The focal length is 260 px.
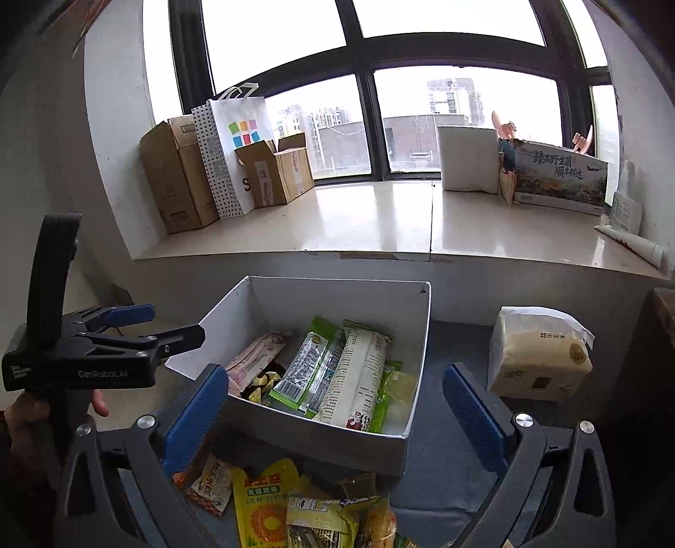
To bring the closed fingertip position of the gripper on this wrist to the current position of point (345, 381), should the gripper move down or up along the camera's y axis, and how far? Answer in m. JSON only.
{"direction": "down", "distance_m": 0.065}

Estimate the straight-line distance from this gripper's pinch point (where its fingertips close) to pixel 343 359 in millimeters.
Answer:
192

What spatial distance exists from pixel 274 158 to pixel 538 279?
706 millimetres

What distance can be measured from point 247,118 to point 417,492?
1.027m

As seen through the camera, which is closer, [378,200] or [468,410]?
[468,410]

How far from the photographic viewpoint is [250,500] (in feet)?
0.668

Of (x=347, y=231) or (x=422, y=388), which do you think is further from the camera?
(x=347, y=231)

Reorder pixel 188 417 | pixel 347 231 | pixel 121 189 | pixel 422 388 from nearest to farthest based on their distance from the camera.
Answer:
pixel 188 417
pixel 422 388
pixel 347 231
pixel 121 189

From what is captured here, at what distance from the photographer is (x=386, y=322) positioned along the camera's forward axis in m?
0.362

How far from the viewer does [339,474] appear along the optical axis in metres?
0.240

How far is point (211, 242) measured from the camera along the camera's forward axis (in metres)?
0.599

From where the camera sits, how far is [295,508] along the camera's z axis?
0.175 metres

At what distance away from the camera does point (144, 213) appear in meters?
0.723

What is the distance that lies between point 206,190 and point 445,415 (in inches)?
33.73

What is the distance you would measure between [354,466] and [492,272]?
1.035 feet

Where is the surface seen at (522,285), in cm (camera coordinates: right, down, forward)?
(28.5, -0.9, 31.3)

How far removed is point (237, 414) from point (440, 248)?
0.347m

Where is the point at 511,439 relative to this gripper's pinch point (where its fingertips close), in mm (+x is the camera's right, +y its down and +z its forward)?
(54, 9, -74)

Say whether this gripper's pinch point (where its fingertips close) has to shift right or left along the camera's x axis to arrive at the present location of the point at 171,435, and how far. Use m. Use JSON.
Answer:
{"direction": "left", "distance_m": 0.051}

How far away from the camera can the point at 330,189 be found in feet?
2.663

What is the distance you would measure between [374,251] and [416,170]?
593 millimetres

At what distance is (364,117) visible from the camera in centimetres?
72.0

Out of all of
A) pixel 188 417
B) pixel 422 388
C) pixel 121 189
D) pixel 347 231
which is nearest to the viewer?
pixel 188 417

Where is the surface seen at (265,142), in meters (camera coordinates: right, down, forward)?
(-0.189, -0.423, 0.629)

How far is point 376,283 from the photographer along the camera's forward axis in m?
0.336

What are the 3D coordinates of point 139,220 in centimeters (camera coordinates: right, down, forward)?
(-68.7, -25.4, 70.5)
